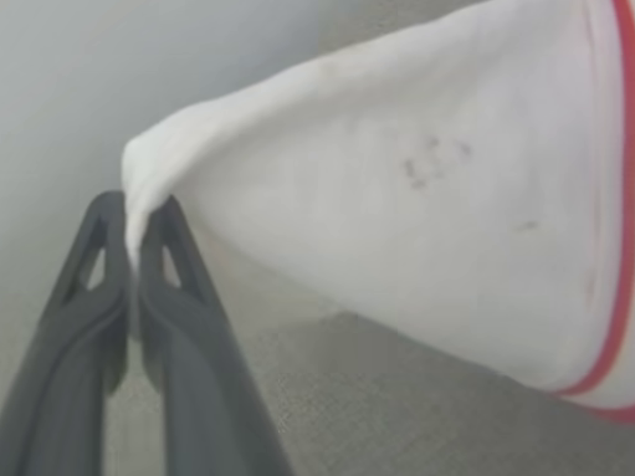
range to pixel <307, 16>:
51.1 centimeters
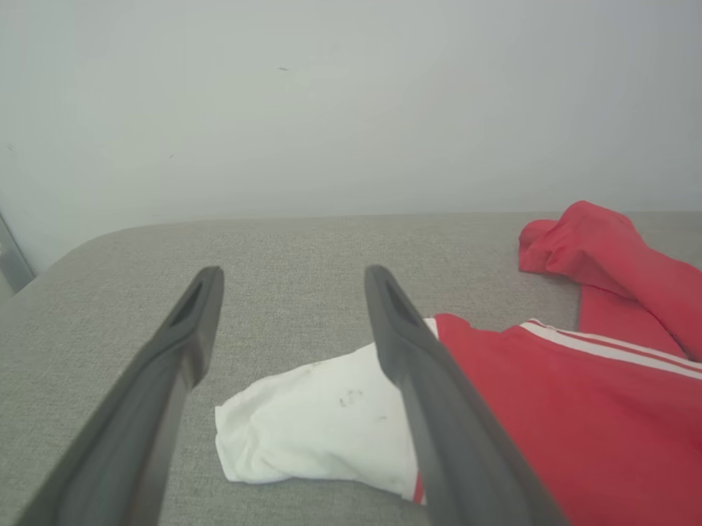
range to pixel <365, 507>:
17.8 centimeters
